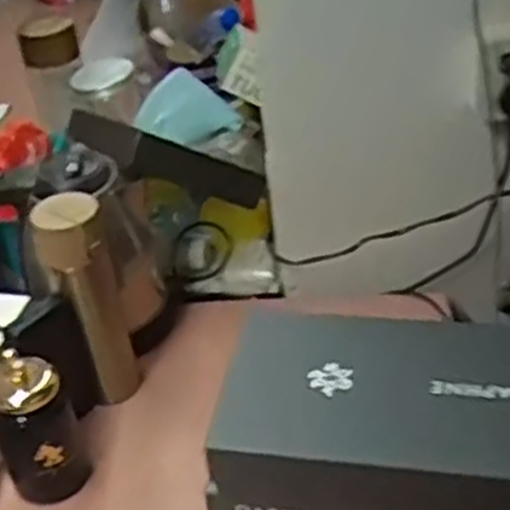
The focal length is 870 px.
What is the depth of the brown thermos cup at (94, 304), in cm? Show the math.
Endpoints: (59, 193), (110, 403)
True span ≈ 22.3 cm
Span in the image = √((110 − 59)² + (403 − 193)²) = 216 px
Distance from the camera = focal length × true span / span in the image = 870 × 22.3 / 216 = 89.8 cm
